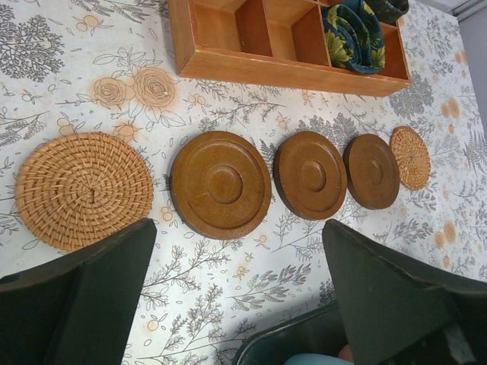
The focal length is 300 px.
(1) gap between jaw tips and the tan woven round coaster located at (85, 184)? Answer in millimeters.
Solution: 151 millimetres
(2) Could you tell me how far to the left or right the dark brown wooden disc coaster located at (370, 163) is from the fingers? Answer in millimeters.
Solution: Right: 183 millimetres
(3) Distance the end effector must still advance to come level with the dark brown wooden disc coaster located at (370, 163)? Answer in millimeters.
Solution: 211 millimetres
